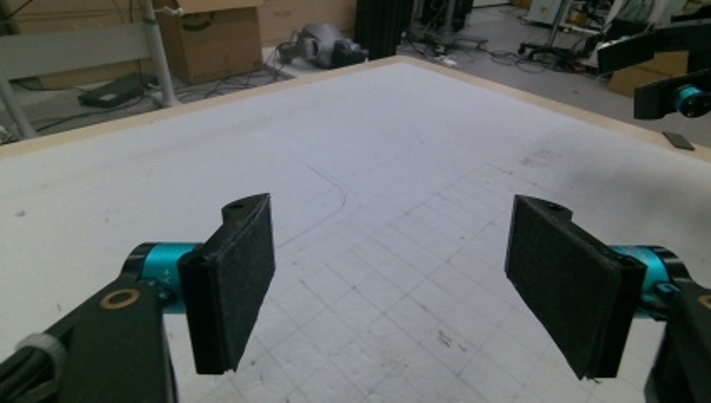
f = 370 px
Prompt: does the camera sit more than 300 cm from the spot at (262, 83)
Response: No

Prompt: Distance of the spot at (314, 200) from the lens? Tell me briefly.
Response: Around 27.8 cm.

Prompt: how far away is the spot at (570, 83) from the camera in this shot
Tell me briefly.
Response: It's 273.3 cm away.

